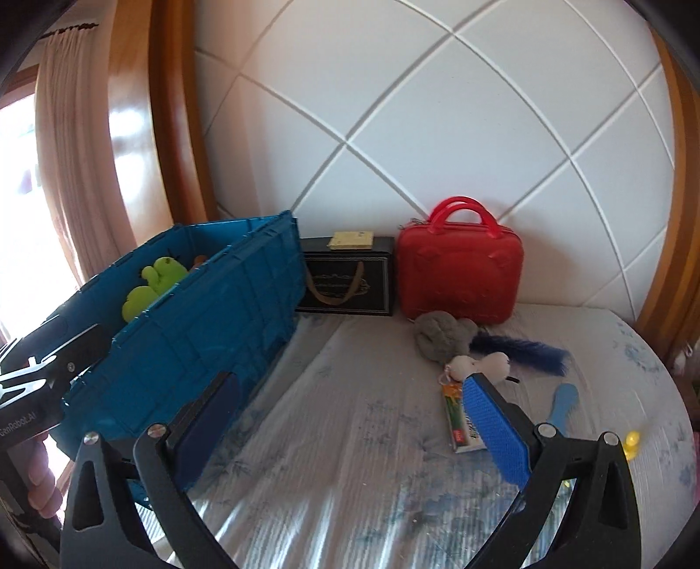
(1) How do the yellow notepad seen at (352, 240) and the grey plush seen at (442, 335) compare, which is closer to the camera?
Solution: The grey plush.
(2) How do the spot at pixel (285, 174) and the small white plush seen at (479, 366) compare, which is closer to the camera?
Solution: The small white plush seen at (479, 366).
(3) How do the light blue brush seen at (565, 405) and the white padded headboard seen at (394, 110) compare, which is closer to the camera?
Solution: The light blue brush.
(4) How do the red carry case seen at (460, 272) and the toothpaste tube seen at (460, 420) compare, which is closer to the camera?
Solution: The toothpaste tube.
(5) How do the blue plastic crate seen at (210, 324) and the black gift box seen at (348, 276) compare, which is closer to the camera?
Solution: The blue plastic crate.
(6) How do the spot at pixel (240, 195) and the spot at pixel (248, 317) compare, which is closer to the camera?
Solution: The spot at pixel (248, 317).
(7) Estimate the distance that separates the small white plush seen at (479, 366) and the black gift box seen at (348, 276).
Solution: 14.6 inches.
